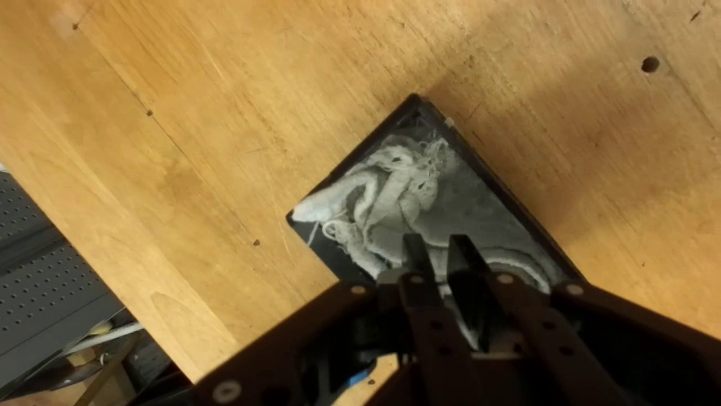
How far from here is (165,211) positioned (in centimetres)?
35.4

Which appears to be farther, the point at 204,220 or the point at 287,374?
the point at 204,220

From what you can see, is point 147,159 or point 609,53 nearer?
point 609,53

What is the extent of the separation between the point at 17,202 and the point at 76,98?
2.332 feet

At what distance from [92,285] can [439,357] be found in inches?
46.25

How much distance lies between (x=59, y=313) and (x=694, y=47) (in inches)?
45.70

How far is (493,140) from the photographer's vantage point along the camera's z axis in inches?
11.36

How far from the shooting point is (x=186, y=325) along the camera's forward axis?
37.9 centimetres

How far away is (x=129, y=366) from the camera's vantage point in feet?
5.116

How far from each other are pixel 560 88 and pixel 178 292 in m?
0.348

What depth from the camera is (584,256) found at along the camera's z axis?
296 mm

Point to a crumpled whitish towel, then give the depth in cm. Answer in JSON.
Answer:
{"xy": [394, 209], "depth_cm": 19.5}

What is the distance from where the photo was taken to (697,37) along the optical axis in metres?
0.251

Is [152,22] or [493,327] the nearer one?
[493,327]

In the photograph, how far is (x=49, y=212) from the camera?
378mm

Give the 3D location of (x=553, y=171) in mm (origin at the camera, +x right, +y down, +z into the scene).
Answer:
(133, -24, 286)

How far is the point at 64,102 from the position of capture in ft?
1.139

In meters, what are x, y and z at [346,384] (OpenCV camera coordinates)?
(-0.005, 0.051, 0.116)
